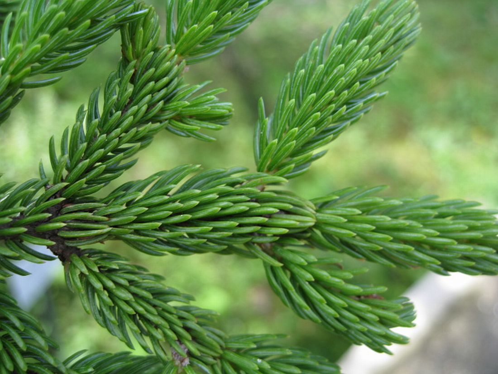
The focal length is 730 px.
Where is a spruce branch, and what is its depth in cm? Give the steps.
Pixel: (337, 298)
Endpoints: (264, 263), (408, 340)
Size in the image = sqrt((408 - 264)**2 + (340 - 263)**2) = 163 px
Physical size ~ 5.0 cm
Distance from the camera = focal length * physical size / size in the image = 730 * 5.0 / 163 = 22.4 cm
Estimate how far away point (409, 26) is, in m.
0.231
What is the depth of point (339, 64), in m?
0.223
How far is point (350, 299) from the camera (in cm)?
22.3
